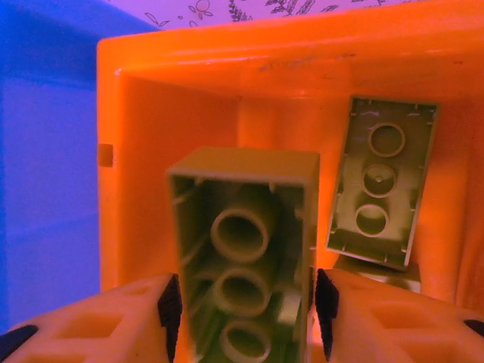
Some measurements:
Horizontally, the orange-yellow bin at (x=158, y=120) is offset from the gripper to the left.
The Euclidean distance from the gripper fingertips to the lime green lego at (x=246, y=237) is 1.8cm.
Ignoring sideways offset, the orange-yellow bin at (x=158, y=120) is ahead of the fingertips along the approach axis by 3.4cm.
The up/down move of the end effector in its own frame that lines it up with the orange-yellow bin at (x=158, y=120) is 3.8cm up.
